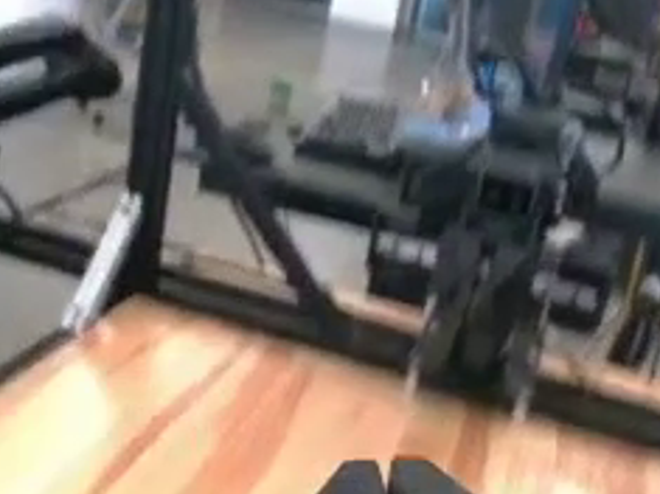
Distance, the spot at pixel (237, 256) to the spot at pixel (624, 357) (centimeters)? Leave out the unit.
89.9
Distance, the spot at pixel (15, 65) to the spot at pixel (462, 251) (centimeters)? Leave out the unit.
64.0
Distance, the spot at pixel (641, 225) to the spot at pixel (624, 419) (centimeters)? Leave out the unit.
42.8
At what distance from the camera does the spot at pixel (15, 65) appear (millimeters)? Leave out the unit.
1073
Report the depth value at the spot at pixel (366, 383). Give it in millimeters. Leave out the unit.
880
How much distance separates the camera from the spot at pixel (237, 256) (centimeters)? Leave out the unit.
108.0
